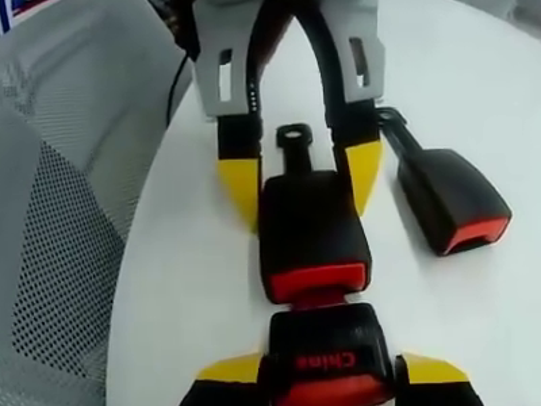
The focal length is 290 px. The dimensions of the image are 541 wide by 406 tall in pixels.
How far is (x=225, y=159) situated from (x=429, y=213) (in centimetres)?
11.9

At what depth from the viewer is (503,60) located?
39.4 cm

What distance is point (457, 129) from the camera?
24.0 cm

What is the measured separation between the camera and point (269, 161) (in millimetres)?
224

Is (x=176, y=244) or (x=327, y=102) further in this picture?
(x=176, y=244)

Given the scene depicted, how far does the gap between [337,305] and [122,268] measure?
14.2 centimetres

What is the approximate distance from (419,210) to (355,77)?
90 mm

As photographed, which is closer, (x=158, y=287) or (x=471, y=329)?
(x=471, y=329)

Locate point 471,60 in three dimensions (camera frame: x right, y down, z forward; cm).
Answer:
(33.8, -27.3, 37.5)

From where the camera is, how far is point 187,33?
12.9 centimetres

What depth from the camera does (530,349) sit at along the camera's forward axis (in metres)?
0.10

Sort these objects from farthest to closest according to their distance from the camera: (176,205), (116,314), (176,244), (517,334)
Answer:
(176,205) → (176,244) → (116,314) → (517,334)

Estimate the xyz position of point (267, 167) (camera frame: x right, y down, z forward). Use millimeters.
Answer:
(-3, -27, 219)

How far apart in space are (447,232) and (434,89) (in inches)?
9.95

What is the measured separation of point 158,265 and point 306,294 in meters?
0.10

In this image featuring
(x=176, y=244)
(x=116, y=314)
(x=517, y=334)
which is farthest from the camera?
(x=176, y=244)

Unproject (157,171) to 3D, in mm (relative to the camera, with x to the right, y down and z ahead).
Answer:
(-99, -29, 236)

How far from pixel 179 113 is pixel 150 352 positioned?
0.25 metres

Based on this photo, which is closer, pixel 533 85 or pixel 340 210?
pixel 340 210

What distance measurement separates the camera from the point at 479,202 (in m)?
0.13

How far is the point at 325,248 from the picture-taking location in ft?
0.42

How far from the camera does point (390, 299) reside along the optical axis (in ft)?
0.45

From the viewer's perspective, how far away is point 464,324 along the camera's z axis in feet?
0.40
